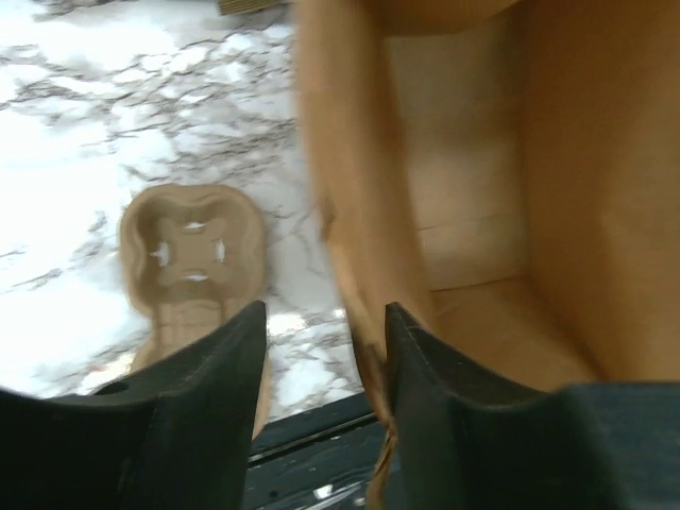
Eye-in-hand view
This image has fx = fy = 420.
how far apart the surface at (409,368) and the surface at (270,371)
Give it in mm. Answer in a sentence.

That's roughly 315 millimetres.

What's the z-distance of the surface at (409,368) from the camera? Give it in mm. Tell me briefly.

Approximately 95 millimetres.

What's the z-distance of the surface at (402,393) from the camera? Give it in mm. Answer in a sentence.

The camera is 106 millimetres from the surface at (402,393).

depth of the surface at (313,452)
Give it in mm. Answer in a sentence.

That's 413 millimetres.

